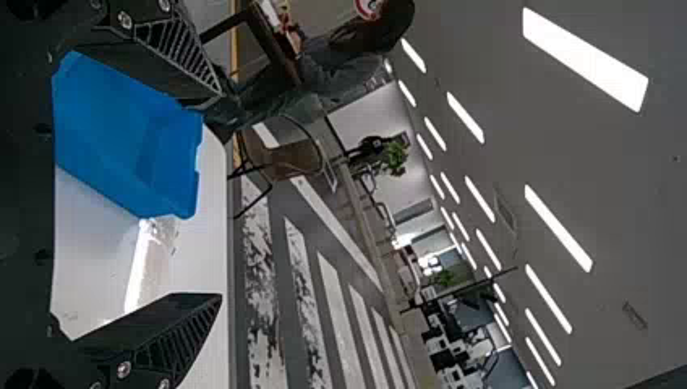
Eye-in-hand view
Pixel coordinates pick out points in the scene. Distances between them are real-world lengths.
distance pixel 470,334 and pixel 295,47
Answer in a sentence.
I get 9.78 m.
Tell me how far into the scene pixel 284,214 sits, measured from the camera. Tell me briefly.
About 3.58 m.
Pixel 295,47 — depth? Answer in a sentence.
It's about 1.58 m away.
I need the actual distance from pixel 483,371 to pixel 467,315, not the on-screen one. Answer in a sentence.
They're about 1.44 m apart.
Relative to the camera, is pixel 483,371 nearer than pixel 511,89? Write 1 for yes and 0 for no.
0
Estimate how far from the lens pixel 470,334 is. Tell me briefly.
Approximately 9.50 m.
